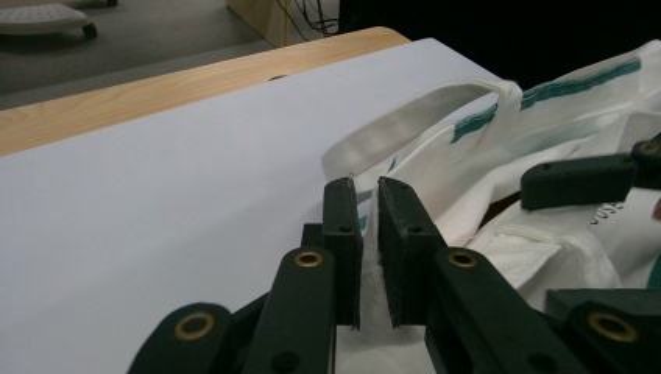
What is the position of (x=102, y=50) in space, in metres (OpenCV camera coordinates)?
(-0.965, -0.577, 1.415)

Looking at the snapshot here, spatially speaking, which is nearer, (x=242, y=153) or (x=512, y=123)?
(x=512, y=123)

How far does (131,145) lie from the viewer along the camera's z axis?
29.0cm

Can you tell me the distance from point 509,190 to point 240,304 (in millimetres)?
169

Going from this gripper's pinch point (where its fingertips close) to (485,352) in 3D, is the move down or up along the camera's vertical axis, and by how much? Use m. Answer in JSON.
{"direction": "down", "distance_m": 0.017}

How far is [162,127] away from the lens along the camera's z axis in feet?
1.018

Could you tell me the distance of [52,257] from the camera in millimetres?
216

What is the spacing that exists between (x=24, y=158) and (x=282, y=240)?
0.219m

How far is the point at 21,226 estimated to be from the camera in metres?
0.228

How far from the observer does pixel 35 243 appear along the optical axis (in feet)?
0.726

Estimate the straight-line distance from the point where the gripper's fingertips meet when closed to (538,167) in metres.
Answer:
0.091

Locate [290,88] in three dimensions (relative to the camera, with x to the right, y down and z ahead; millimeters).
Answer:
(-44, -110, 375)

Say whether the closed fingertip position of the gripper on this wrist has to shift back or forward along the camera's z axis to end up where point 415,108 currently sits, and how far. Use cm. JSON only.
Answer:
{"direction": "forward", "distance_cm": 5.7}

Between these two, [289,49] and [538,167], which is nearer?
[538,167]

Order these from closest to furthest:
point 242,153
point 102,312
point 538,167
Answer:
point 538,167 < point 102,312 < point 242,153

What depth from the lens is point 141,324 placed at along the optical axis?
196mm

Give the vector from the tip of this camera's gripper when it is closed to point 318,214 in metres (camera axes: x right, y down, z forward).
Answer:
(-0.019, 0.014, 0.151)

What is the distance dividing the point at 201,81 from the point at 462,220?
1.115ft

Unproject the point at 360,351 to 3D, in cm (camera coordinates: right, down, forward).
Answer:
(1.0, 5.3, 10.8)

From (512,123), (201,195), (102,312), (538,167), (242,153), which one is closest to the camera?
(538,167)

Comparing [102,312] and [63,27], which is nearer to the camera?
[102,312]

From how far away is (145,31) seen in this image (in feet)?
5.112

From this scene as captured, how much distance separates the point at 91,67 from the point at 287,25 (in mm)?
819

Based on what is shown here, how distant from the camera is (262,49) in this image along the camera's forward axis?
158.6 centimetres

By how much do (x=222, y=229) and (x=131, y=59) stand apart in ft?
4.867

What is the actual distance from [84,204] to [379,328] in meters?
0.244

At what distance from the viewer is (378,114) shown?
14.20 inches
